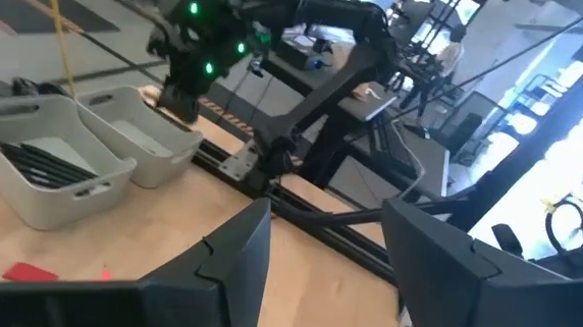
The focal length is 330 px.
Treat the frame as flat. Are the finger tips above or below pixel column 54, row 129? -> Below.
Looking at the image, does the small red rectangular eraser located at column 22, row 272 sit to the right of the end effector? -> No.
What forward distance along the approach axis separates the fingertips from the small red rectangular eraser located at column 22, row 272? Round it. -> Roughly 21 cm.
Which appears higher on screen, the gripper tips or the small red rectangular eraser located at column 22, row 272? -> The gripper tips.
